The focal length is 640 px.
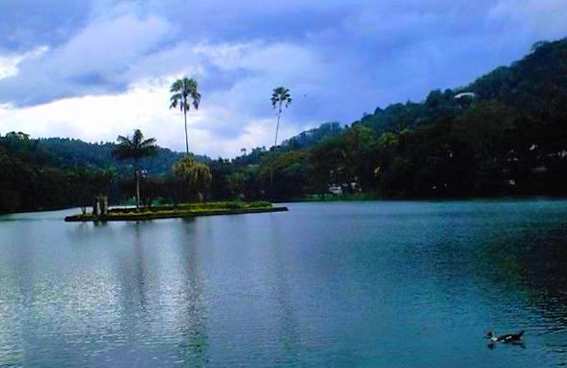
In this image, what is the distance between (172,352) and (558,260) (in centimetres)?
1576

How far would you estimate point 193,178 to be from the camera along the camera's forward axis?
68560 mm

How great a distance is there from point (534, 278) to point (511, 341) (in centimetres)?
786

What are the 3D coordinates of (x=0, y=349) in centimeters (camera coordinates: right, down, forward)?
(-608, 355, 1386)

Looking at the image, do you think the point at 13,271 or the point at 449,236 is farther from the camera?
the point at 449,236

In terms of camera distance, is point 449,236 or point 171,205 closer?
point 449,236

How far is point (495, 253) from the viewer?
2556 cm

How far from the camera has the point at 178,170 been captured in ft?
225

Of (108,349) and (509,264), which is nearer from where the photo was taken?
(108,349)

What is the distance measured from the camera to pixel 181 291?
19.8 metres

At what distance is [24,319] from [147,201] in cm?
5978

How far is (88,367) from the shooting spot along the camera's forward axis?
40.5 feet

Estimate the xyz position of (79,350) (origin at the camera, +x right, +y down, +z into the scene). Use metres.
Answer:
(-4.29, 3.49, 13.56)

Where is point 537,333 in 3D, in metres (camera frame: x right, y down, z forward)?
(5.20, 3.07, 13.28)

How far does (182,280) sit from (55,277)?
5469 millimetres

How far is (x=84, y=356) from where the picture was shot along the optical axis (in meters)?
13.0

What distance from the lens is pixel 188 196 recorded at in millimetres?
70452

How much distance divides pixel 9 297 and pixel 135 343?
832 cm

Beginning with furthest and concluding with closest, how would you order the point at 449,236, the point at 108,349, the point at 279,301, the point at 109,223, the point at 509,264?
1. the point at 109,223
2. the point at 449,236
3. the point at 509,264
4. the point at 279,301
5. the point at 108,349

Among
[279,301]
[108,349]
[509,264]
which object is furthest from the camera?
[509,264]

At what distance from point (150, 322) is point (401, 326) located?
237 inches

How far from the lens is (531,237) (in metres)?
31.0

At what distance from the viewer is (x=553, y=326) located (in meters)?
13.8
